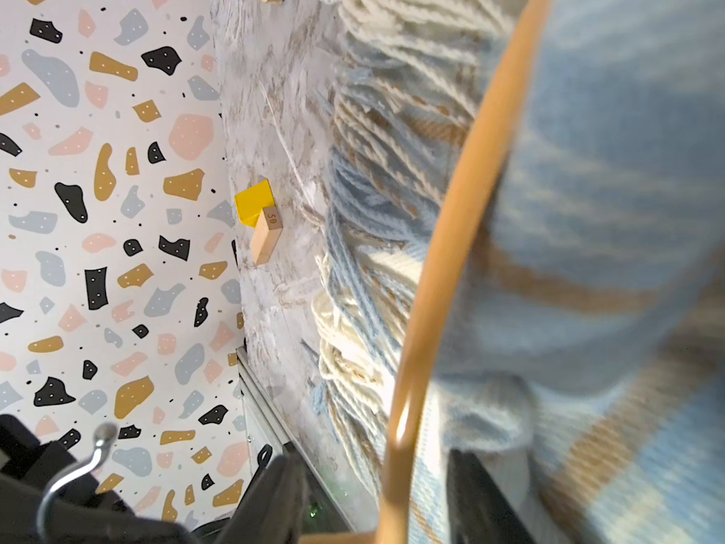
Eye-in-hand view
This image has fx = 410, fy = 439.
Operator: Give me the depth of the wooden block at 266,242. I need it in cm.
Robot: 41.7
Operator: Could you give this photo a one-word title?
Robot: Fringe
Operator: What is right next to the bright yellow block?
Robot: A pale wooden block is right next to it.
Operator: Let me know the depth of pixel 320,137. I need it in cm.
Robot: 30.0
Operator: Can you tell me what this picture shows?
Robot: A gripper's dark fingers are around an orange-tan curved bar in front of a fringed blue, cream and tan striped cloth, with small blocks on a mottled grey surface and a terrazzo-patterned backdrop beyond.
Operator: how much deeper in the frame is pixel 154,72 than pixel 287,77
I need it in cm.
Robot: 18.6
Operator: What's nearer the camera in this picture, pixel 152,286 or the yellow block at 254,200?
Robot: yellow block at 254,200
